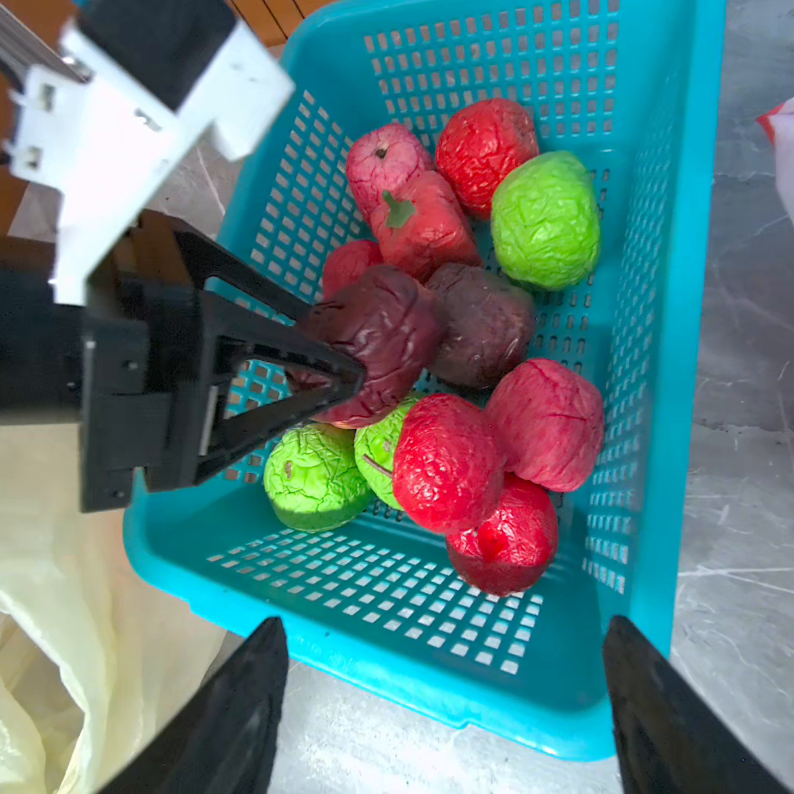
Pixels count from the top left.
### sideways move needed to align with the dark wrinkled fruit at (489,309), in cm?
2.3 centimeters to the right, more or less.

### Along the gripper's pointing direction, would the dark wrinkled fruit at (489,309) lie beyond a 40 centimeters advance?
nope

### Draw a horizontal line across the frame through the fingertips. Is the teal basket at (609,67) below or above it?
The teal basket at (609,67) appears above the fingertips in the frame.

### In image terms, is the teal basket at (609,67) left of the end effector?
nope

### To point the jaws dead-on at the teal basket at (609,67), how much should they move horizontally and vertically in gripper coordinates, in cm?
It's 10.0 centimeters to the right and 13.2 centimeters up in the gripper's frame.

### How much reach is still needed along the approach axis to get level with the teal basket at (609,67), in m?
0.271 meters ahead.

